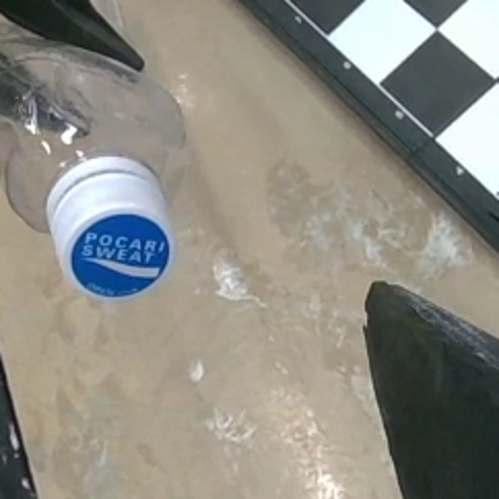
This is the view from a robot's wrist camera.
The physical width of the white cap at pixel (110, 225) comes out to 2.8 cm.
